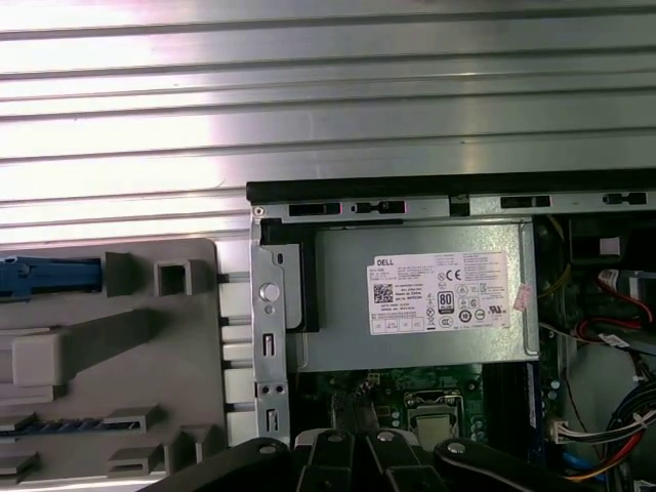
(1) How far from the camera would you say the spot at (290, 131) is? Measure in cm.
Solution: About 37.7 cm from the camera.
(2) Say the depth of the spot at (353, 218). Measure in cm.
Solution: It's roughly 20.9 cm from the lens.
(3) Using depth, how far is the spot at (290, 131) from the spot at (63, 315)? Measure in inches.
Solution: 10.4 in or so.
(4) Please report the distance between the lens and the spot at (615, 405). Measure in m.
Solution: 0.367 m.
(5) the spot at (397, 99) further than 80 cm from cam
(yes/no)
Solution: No.
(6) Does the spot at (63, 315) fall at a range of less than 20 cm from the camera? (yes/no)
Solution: No.
